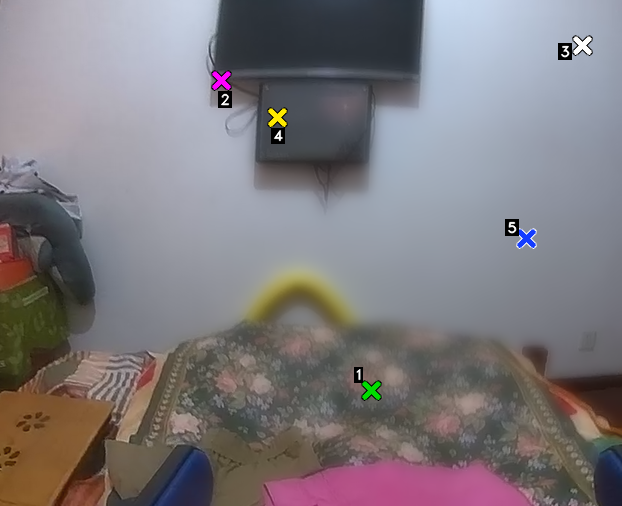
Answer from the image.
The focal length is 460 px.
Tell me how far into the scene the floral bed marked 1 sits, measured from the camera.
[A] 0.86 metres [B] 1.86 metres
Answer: [A] 0.86 metres
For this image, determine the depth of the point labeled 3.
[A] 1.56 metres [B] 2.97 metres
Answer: [A] 1.56 metres
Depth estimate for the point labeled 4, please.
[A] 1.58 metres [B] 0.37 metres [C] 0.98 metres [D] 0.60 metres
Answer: [A] 1.58 metres
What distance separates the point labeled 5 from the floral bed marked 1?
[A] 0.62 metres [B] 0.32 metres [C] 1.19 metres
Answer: [C] 1.19 metres
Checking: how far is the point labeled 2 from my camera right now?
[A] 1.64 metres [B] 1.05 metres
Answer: [A] 1.64 metres
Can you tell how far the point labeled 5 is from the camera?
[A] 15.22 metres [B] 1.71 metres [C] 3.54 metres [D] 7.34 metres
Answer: [B] 1.71 metres
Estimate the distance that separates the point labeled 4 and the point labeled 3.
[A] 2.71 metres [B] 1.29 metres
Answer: [B] 1.29 metres
